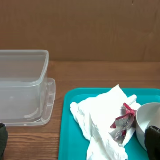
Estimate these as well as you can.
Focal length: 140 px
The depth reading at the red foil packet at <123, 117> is 30.4 centimetres.
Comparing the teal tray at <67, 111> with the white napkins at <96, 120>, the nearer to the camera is the white napkins.
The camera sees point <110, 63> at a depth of 60.4 centimetres.
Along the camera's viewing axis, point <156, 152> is 8.4 centimetres out.
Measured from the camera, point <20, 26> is 53.5 centimetres away.
